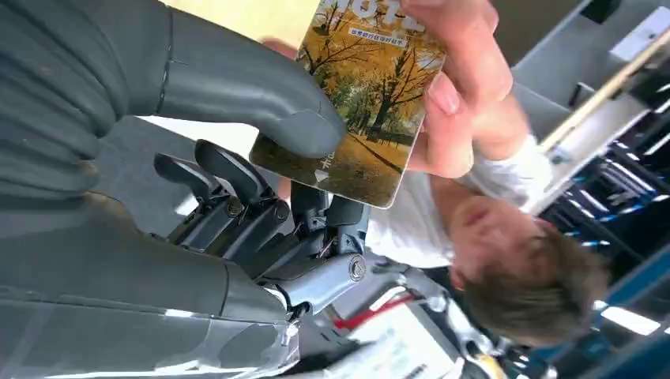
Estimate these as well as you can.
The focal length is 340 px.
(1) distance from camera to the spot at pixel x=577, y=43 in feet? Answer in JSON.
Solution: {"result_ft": 7.6}
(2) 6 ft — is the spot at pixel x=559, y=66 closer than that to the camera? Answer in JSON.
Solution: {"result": false}
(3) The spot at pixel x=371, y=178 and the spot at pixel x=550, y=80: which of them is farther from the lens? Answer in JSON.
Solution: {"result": "spot at pixel x=550, y=80"}
